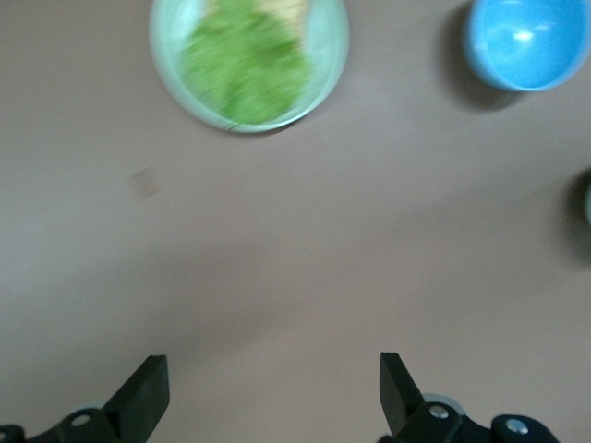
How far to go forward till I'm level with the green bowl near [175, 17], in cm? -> 23.3 cm
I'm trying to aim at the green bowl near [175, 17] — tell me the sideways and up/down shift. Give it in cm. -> 11.9 cm to the left and 26.2 cm up
